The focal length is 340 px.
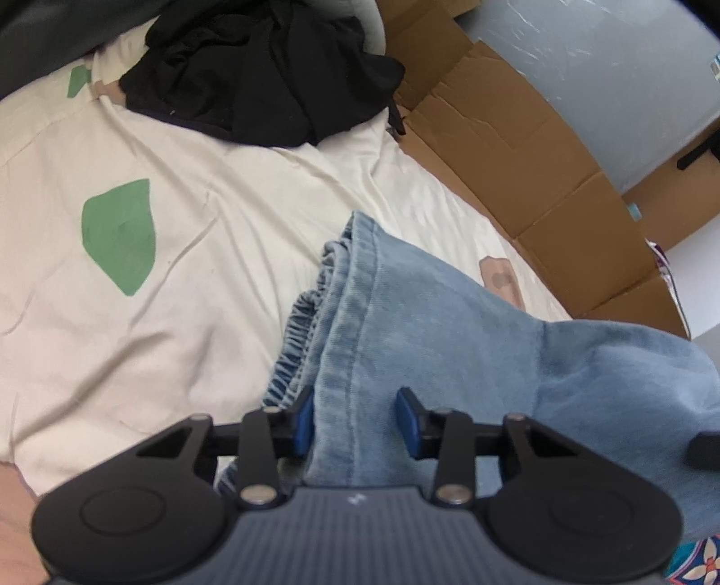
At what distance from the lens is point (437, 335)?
20.8cm

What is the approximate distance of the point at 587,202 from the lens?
44.7 centimetres

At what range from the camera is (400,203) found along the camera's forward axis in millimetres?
340

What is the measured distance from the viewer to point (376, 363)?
164mm

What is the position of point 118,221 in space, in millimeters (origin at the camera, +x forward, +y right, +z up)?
(156, -141, 56)

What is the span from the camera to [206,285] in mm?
182

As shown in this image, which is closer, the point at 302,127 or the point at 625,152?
the point at 302,127

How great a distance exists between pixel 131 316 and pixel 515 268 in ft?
1.538

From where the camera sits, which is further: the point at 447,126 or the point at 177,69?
the point at 447,126

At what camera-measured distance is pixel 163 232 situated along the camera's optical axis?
0.173 metres

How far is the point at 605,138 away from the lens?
0.400 m

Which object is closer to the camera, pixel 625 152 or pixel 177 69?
pixel 177 69

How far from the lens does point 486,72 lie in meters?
0.411

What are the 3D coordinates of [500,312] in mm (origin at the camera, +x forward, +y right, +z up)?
(283, 127, 4)

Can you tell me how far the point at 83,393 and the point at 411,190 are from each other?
0.364 m

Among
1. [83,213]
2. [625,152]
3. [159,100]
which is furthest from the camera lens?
[625,152]

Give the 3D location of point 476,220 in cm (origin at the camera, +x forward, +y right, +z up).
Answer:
(42.7, 16.1, 13.1)

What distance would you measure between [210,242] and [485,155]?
49.4cm

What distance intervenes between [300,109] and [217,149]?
0.087m

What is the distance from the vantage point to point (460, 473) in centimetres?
6.7

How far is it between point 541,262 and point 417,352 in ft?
1.584

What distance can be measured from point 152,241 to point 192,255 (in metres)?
0.027

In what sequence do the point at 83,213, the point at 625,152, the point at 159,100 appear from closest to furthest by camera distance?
1. the point at 83,213
2. the point at 159,100
3. the point at 625,152
